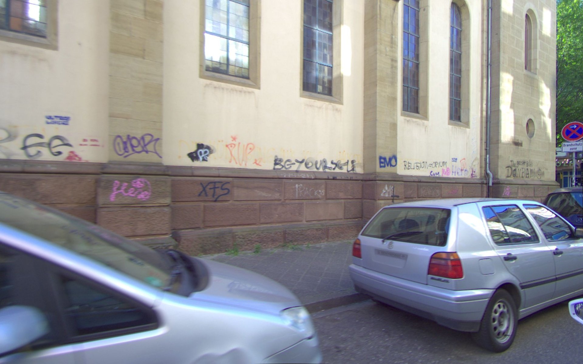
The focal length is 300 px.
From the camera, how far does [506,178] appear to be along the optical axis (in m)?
11.3

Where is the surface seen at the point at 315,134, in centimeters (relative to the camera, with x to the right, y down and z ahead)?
(56, -119, 751)

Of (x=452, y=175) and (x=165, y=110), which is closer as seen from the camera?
(x=165, y=110)

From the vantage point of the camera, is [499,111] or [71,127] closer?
[71,127]

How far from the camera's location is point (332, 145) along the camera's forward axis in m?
7.79

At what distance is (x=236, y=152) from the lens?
6.45 m

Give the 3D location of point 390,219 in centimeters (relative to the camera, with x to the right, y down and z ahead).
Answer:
(113, 40, 351)

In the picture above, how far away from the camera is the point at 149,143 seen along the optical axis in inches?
203

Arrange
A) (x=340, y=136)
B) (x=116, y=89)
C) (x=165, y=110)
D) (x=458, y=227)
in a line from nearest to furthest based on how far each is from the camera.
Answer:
1. (x=458, y=227)
2. (x=116, y=89)
3. (x=165, y=110)
4. (x=340, y=136)

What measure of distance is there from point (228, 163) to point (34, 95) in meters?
3.30

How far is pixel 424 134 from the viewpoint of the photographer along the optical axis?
971 centimetres

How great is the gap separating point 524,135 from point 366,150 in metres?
8.68

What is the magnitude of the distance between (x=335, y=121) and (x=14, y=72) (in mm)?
6285

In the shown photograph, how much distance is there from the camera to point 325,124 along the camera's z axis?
7.67m

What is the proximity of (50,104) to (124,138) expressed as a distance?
1253 millimetres

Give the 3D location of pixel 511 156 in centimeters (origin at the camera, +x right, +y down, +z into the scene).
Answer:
(857, -104, 1175)

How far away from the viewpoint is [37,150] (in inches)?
188

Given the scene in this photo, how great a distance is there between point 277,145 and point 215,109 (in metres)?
1.60

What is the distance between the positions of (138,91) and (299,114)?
3549 mm

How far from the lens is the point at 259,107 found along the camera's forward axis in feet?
22.0

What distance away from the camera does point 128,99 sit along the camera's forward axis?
16.3 feet

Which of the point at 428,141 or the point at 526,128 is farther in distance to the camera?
the point at 526,128

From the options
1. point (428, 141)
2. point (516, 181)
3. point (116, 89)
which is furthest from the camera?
point (516, 181)
